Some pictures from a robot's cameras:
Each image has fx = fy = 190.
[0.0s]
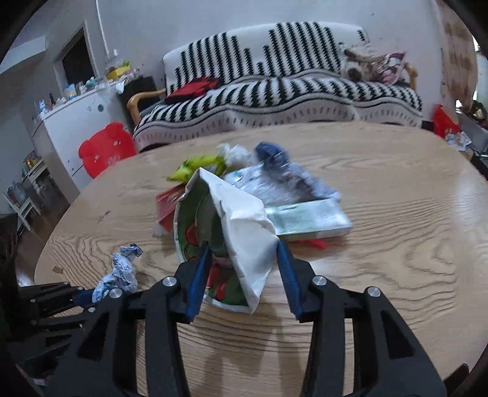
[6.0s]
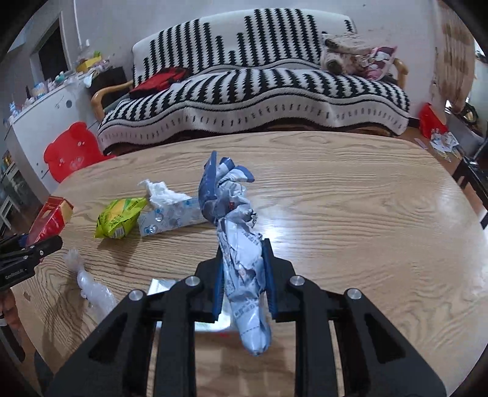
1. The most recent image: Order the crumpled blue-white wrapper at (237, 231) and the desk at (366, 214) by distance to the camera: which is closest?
the crumpled blue-white wrapper
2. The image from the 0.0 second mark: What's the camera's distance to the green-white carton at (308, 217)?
0.192 metres
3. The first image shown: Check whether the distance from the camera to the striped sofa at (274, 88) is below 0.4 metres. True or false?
false
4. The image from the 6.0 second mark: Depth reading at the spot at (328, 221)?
0.214 metres
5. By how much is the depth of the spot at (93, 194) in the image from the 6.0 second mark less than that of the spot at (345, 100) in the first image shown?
0.330 metres
